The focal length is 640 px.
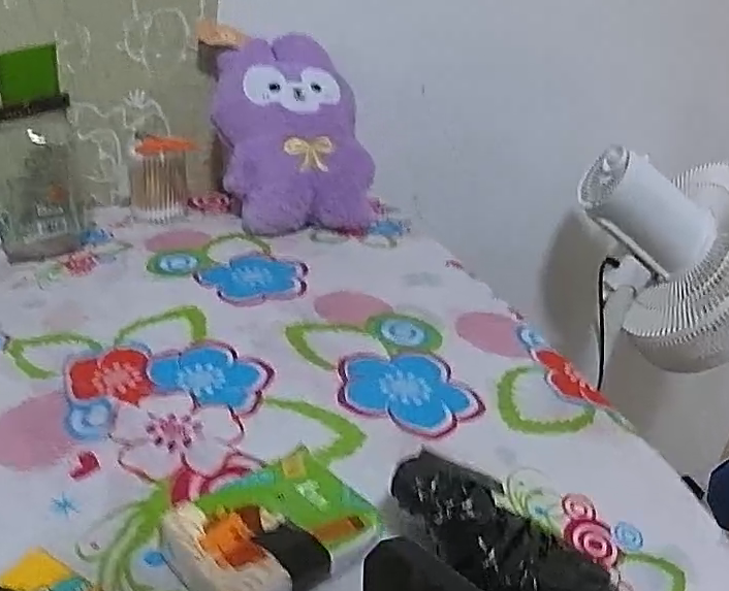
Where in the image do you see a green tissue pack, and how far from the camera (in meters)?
[268, 546], 0.210 meters

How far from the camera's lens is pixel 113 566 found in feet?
0.710

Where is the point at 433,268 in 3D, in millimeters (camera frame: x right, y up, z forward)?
(56, 23, 522)

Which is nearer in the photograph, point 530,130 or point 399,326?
point 399,326

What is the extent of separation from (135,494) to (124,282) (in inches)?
9.41

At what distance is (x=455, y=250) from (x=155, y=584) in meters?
0.664

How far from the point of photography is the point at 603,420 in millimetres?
349

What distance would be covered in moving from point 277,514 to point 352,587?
41 millimetres

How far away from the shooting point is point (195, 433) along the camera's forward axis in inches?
11.69

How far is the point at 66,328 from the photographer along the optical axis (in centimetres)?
38.9

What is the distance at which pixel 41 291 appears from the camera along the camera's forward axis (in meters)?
0.441

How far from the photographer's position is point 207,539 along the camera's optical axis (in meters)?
0.211

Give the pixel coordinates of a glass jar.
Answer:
[36,185]

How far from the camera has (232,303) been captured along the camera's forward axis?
43.1cm

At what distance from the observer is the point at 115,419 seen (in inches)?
11.93

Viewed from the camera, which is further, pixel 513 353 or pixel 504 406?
pixel 513 353

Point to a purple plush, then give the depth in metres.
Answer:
(294,138), 0.555 metres

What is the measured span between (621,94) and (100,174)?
67.1 cm

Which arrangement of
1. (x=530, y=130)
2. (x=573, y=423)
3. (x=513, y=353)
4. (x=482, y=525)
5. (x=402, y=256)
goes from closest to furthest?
(x=482, y=525) → (x=573, y=423) → (x=513, y=353) → (x=402, y=256) → (x=530, y=130)

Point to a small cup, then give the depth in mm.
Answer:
(162,179), 572 mm

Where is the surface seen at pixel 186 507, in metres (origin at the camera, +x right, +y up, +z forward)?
(-0.067, -0.080, 0.224)
